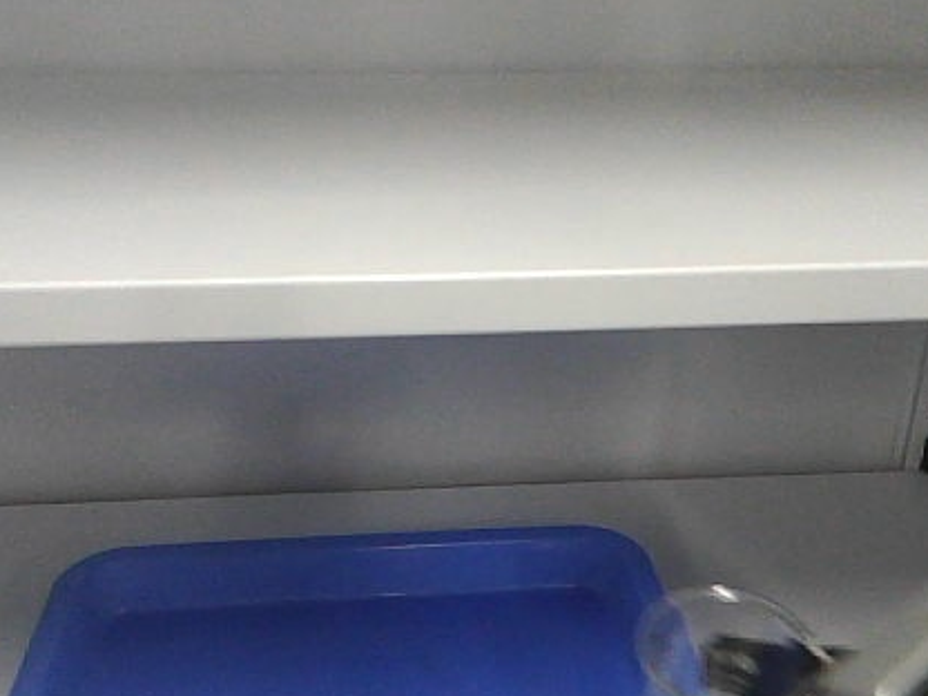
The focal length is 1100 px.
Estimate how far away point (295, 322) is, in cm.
32.2
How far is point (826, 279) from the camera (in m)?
0.33
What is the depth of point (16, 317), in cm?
31.5
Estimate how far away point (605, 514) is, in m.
0.73
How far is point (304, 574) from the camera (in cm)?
63.1
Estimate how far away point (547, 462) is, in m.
0.77
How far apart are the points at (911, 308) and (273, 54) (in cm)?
43.0
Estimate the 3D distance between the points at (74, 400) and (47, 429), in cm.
2.8
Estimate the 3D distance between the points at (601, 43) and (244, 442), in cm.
34.5
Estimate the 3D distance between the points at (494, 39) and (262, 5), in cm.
13.5
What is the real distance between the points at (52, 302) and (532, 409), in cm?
47.4
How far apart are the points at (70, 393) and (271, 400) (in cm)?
13.1
